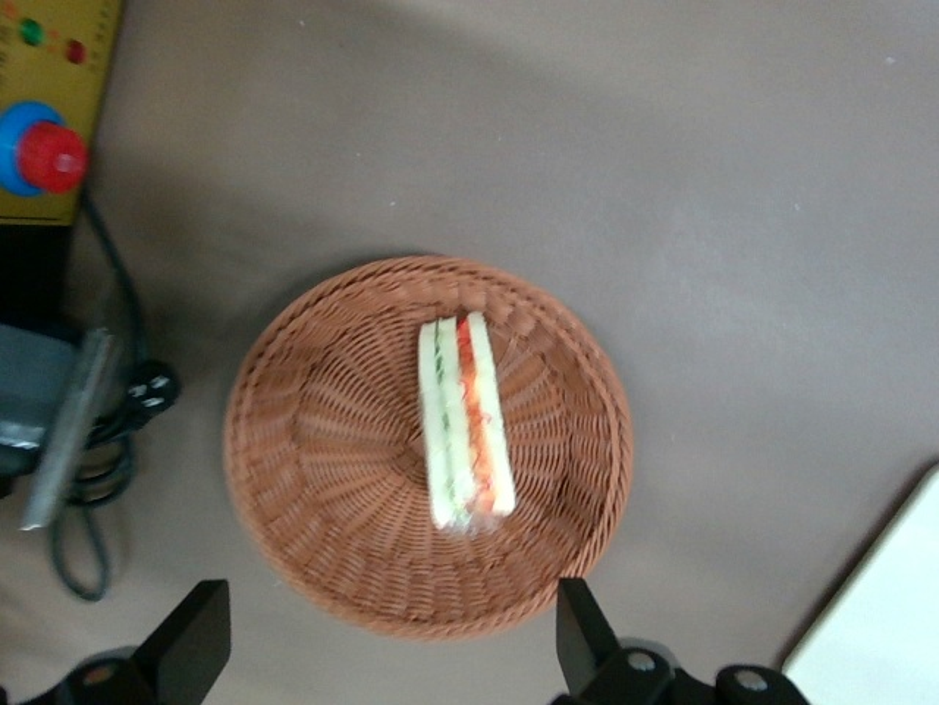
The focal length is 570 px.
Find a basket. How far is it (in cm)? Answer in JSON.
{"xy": [324, 444], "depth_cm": 44.6}
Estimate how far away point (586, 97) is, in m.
0.402
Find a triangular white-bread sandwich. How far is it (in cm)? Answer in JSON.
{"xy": [471, 485], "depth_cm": 33.1}
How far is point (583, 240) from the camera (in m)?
0.423
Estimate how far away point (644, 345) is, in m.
0.440
